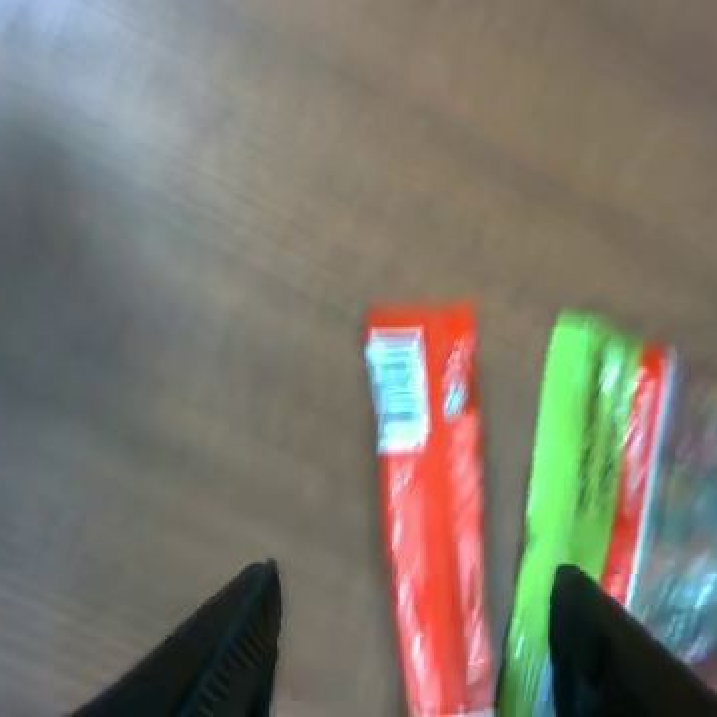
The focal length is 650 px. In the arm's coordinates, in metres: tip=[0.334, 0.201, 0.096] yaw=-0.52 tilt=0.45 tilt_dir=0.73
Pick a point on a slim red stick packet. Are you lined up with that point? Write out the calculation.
Slim red stick packet: at (431, 496)
Where the gripper would land: (363, 466)
Offset right in the picture ≈ 0.021 m
Offset up in the picture ≈ -0.010 m
Picture right, in the arm's axes = (cos(yaw), sin(yaw)) = (cos(-0.52), sin(-0.52)) = (0.868, -0.497)
Picture up, in the arm's axes = (-sin(yaw), cos(yaw)) = (0.497, 0.868)
Move = offset right × picture right + offset up × picture up = 0.021 × (0.868, -0.497) + (-0.010) × (0.497, 0.868) = (0.013, -0.019) m
New position = tip + move = (0.334, 0.201) + (0.013, -0.019) = (0.347, 0.182) m
Length of the move = √(0.013² + (-0.019)²) = 0.023 m
Lined up (within 0.02 m)? 0.023 ≥ 0.02, so no
